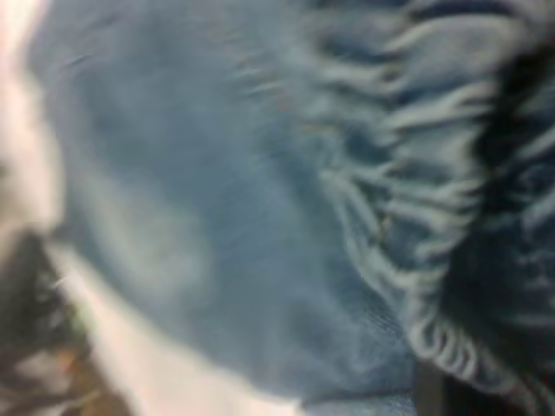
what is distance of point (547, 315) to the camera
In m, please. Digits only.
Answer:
0.113
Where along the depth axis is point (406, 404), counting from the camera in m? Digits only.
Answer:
0.171
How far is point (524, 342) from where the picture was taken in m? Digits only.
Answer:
0.115
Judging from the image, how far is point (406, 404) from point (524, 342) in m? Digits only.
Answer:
0.066
